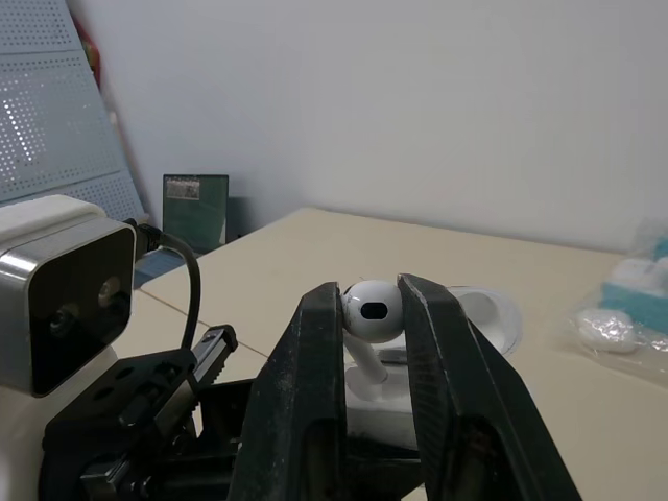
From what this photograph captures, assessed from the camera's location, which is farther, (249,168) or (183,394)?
(249,168)

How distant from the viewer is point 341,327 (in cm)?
7.5

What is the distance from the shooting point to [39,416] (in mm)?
112

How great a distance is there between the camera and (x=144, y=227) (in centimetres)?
15.2

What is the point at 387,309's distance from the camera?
94 millimetres

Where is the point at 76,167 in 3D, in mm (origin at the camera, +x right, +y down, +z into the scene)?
(-777, -256, 1197)

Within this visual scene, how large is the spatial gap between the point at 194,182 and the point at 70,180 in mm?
484

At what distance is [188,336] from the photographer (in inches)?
8.17

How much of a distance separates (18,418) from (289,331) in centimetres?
8.8

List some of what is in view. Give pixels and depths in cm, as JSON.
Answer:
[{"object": "earbud", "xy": [373, 309], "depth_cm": 9.2}]

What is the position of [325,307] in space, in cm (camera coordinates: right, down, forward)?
(-0.2, 1.1, 8.0)

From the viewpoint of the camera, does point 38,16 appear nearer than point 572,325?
No

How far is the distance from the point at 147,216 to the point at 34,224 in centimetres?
135.9

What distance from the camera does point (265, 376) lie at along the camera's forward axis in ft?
0.217

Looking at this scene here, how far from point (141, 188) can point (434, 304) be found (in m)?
1.377

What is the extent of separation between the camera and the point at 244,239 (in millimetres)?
789

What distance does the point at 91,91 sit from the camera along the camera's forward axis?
116.5 centimetres

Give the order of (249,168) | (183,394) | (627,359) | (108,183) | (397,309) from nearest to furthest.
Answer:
(397,309) → (183,394) → (627,359) → (249,168) → (108,183)
